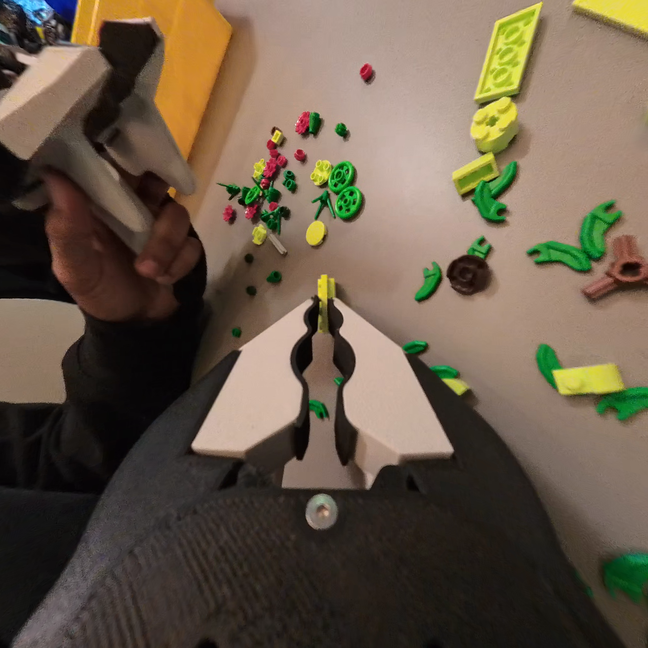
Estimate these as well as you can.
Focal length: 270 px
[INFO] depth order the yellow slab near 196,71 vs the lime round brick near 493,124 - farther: The yellow slab.
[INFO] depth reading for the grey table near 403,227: 14.1 cm.
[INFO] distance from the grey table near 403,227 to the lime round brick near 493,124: 5.2 cm.
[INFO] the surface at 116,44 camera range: 10.0 cm.
